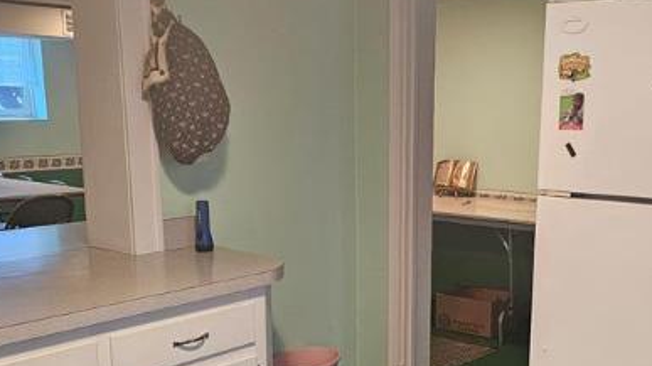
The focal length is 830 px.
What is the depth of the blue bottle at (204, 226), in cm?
279.5
